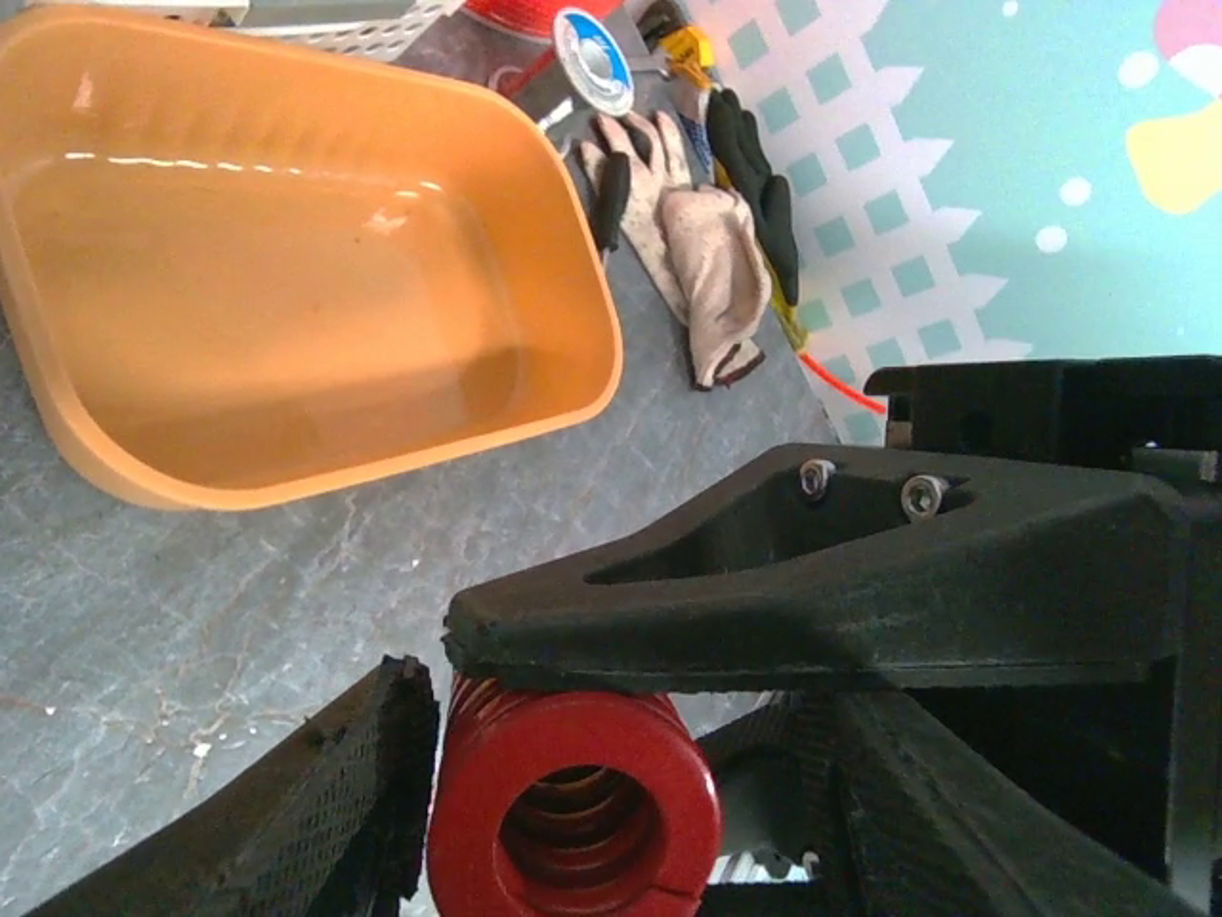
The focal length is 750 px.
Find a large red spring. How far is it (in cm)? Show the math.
Location: (575, 807)
Edges: (438, 796), (715, 796)
Apparent size = 715 - 438 = 277 px
Real size: about 2.9 cm
Depth = focal length * real size / apparent size = 750 * 2.9 / 277 = 7.9 cm
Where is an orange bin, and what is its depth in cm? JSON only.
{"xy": [298, 272], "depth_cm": 32.9}
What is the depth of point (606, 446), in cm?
45.1
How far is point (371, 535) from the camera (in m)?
0.327
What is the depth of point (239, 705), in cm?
27.3
